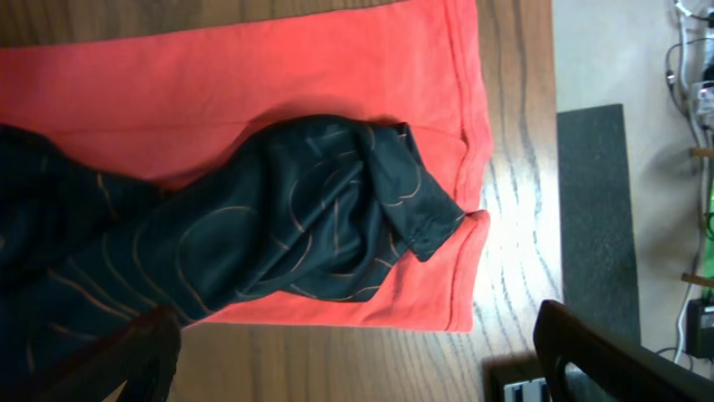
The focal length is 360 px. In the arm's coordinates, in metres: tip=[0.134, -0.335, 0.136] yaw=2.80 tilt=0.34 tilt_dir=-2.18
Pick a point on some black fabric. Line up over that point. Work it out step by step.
Black fabric: pixel (298, 222)
Where the gripper would land: (335, 235)
Gap right in the image ≈ -0.021 m
Gap up in the image ≈ 0.009 m
Image right, in the arm's axes = (cos(yaw), sin(yaw)) = (cos(2.80), sin(2.80)) = (-0.942, 0.335)
Image up, in the arm's axes = (-sin(yaw), cos(yaw)) = (-0.335, -0.942)
Move = gap right × image right + gap up × image up = -0.021 × (-0.942, 0.335) + 0.009 × (-0.335, -0.942) = (0.017, -0.016) m
Goal = tip + move = (0.134, -0.335) + (0.017, -0.016) = (0.151, -0.351) m
Distance to move = √(0.017² + (-0.016)²) = 0.023 m
Lined up to begin with (within 0.02 m)? 0.023 ≥ 0.02, so no
